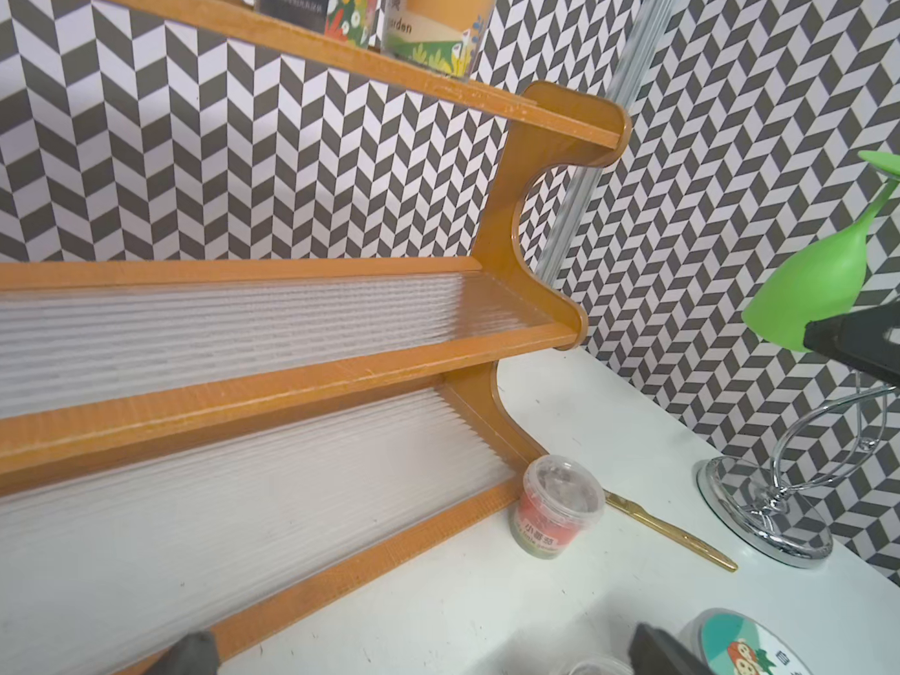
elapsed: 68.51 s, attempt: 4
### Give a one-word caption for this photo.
Shelving

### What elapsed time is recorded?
The elapsed time recorded is 68.51 s.

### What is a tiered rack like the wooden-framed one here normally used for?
Storing or displaying items

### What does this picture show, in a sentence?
A wooden-framed rack with ribbed clear shelves stands on a white surface, with a small tub, a gold utensil, a chrome stand and a green goblet-shaped item nearby, against black-and-white patterned walls.

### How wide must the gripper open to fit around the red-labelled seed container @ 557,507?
Approximately 85 mm

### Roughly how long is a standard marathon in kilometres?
A standard marathon is about 42.2 kilometres long.

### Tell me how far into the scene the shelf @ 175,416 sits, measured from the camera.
Approximately 196 mm

